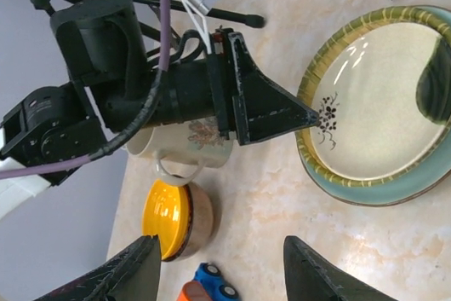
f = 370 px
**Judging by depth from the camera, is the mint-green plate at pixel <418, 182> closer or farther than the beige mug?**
Closer.

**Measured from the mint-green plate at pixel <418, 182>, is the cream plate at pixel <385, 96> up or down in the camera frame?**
Up.

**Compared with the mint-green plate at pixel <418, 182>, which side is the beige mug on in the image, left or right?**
Left.

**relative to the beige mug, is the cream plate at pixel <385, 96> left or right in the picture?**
Right.

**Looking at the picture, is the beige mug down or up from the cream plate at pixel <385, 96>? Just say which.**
Down.

